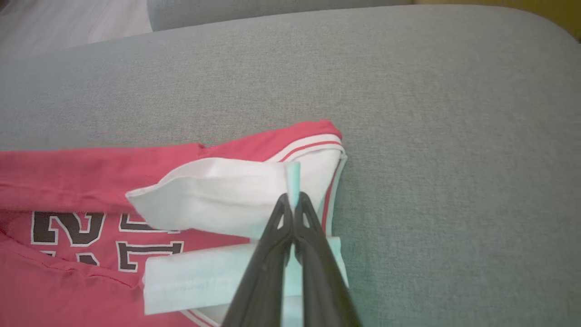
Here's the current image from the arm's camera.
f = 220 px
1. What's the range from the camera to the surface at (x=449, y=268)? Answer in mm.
The z-distance from the camera to the surface at (x=449, y=268) is 159 millimeters.
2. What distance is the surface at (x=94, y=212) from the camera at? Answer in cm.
The camera is separated from the surface at (x=94, y=212) by 20 centimeters.
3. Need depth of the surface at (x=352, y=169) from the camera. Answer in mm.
From where the picture was taken, the surface at (x=352, y=169) is about 194 millimeters away.
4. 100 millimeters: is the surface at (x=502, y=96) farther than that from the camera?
yes
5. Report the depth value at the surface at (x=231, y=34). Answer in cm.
Measured from the camera, the surface at (x=231, y=34) is 30 centimeters away.
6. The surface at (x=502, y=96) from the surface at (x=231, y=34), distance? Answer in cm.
From the surface at (x=502, y=96) to the surface at (x=231, y=34) it is 32 centimeters.
